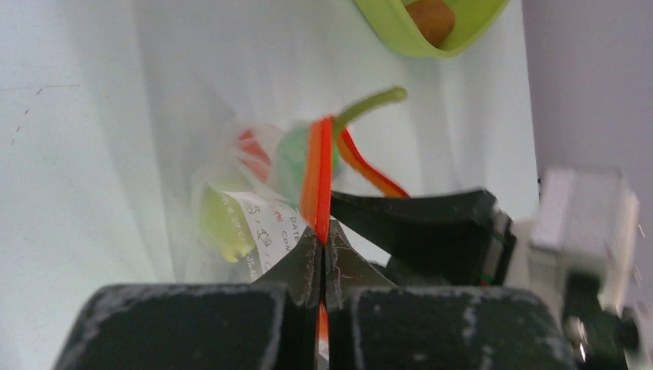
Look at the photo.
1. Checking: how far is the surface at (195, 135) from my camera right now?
13.1 inches.
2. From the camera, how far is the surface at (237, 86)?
13.9 inches.
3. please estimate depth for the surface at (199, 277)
13.4 inches.
